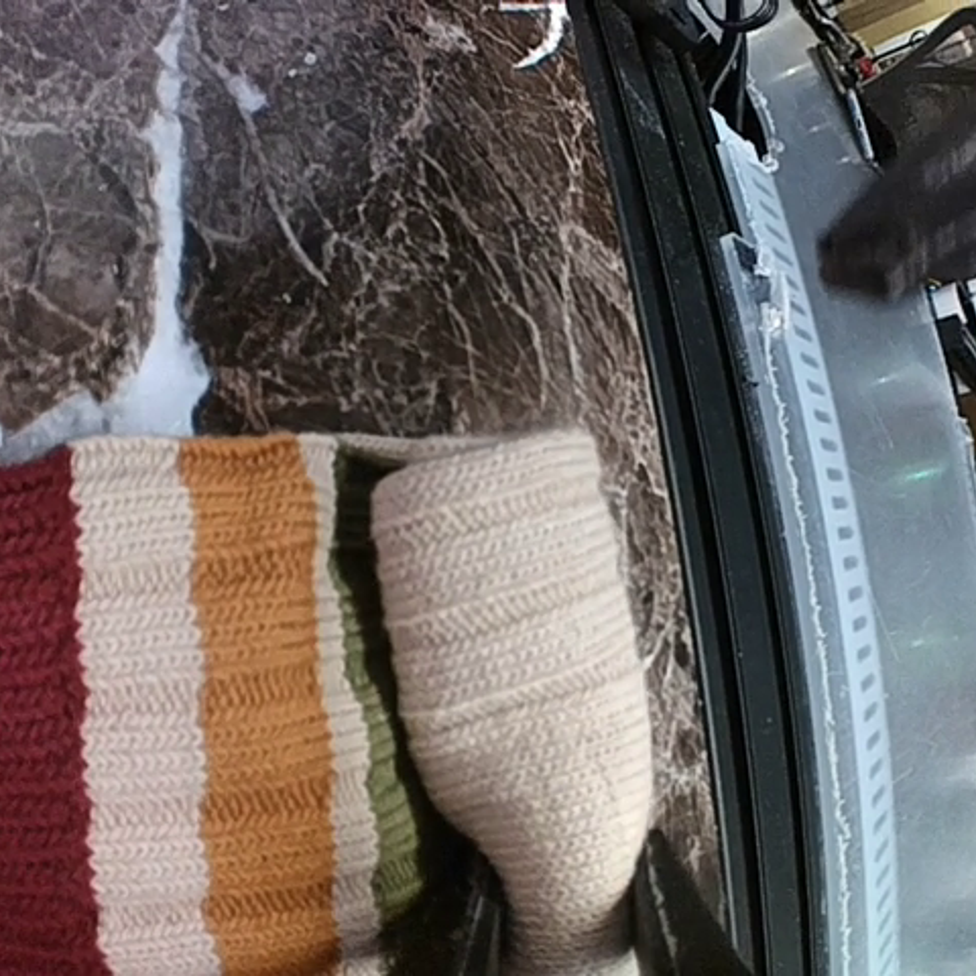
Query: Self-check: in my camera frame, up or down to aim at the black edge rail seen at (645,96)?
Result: In the wrist camera frame, the gripper points at the black edge rail seen at (645,96) by going up.
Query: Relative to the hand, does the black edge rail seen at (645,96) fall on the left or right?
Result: The side of the gripper that the black edge rail seen at (645,96) is on is the right.
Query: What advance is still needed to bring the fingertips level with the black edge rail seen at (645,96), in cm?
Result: The forward offset of the black edge rail seen at (645,96) from the gripper's fingertips along the gripper's pointing direction is 18.2 centimetres.
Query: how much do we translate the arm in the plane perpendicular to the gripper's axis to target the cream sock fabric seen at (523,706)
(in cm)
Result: Aligning the claw with the cream sock fabric in the end effector's frame takes 0.5 centimetres left and 3.0 centimetres up.
